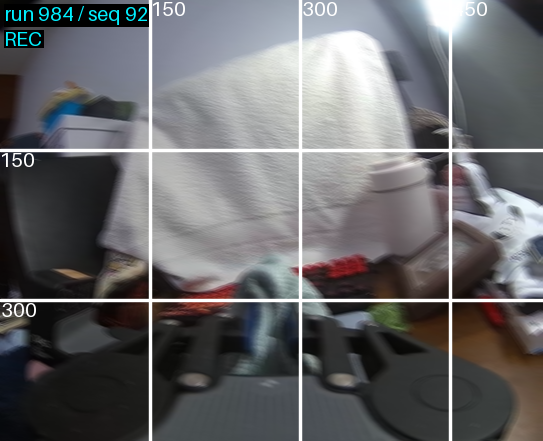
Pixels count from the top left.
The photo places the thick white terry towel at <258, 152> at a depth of 0.40 metres.
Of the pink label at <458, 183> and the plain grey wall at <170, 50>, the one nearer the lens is the pink label.
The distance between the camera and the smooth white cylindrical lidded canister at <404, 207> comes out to 0.30 metres.
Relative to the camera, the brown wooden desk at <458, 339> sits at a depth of 0.17 metres.
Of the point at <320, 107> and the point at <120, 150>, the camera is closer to the point at <320, 107>.
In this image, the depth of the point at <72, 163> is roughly 0.41 metres.
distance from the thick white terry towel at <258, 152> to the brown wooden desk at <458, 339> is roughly 0.38 metres
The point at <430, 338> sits 0.19 metres from the camera.
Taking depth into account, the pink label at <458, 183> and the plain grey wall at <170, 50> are 0.81 metres apart.
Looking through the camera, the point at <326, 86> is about 0.36 metres away.
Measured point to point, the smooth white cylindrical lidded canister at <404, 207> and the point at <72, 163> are 0.63 metres apart.
